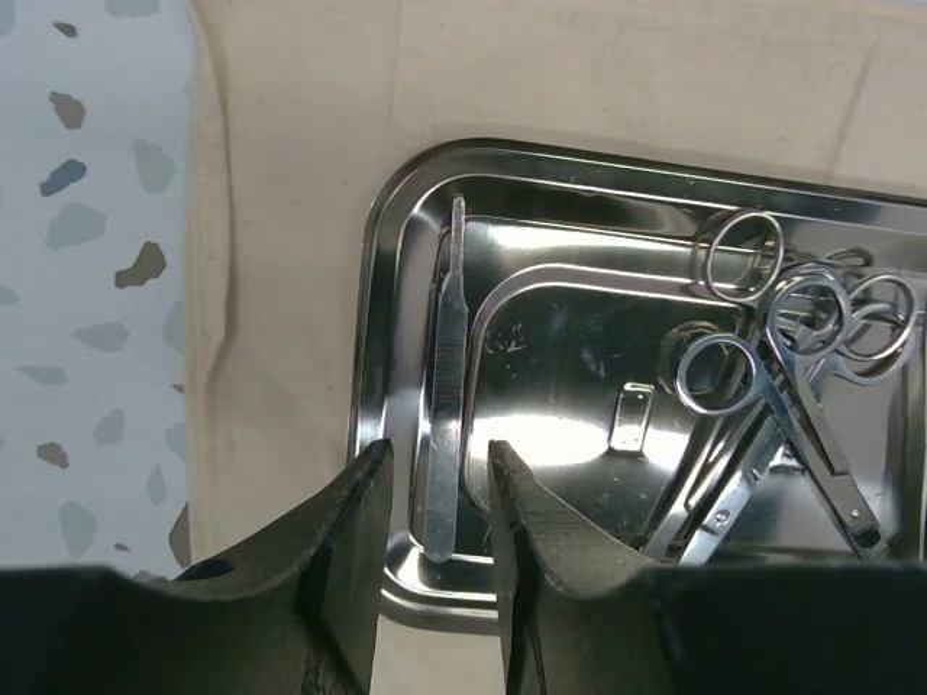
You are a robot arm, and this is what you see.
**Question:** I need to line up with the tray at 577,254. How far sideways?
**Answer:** Right: 0.041m

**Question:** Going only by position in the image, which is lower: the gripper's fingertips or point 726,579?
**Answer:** Point 726,579

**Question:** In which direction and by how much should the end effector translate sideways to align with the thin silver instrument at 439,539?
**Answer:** Left: 0.004m

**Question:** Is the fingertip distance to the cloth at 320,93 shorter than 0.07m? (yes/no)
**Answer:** No

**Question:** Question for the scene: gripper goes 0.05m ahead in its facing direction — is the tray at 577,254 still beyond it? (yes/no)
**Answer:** Yes

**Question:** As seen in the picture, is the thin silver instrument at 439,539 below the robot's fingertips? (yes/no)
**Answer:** Yes

